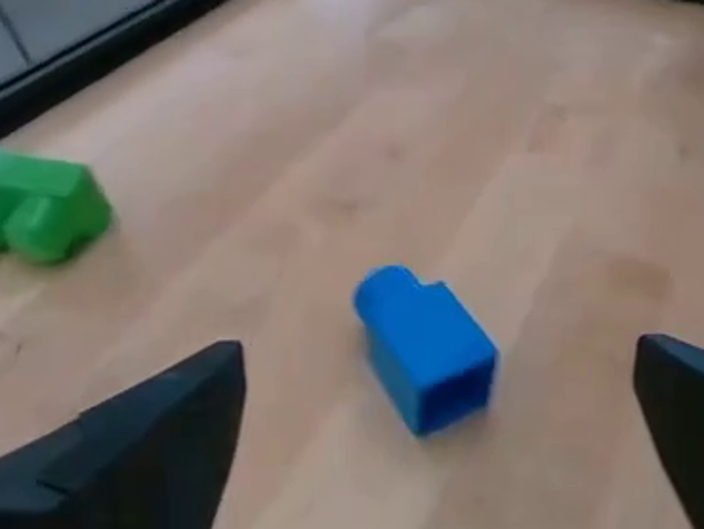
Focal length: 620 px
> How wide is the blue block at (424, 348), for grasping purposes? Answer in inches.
Around 1.6 in across.
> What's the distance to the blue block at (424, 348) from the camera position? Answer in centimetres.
20.7 cm from the camera.
